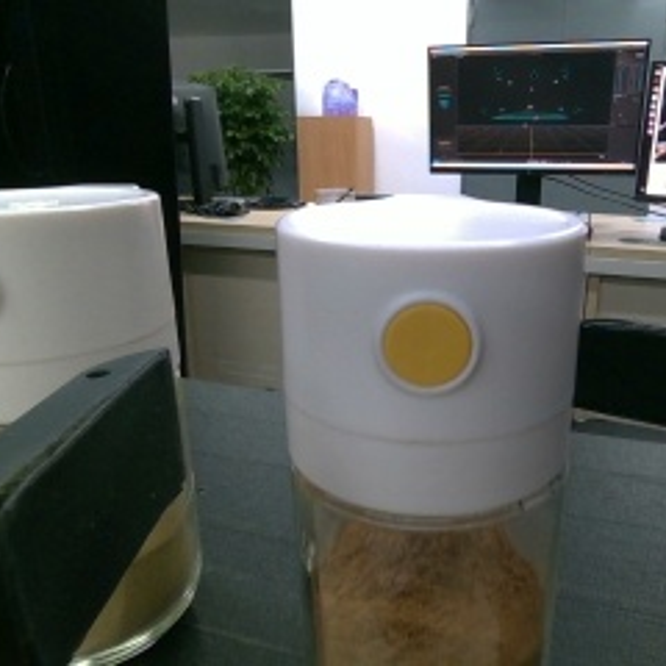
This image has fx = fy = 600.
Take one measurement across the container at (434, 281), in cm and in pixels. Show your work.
Real span: about 5.2 cm
Edges: (286, 427), (566, 432)
Span in pixels = sqrt((566 - 286)^2 + (432 - 427)^2) = 280 px
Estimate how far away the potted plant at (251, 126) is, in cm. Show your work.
Real span: about 82.3 cm
Edges: (229, 66), (271, 178)
Span in pixels = sqrt((271 - 229)^2 + (178 - 66)^2) = 120 px
Distance from the camera = focal length * real span / span in pixels = 600 * 82.3 / 120 = 411.5 cm
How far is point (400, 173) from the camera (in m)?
4.536
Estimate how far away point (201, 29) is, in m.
4.883
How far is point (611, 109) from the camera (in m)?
1.632
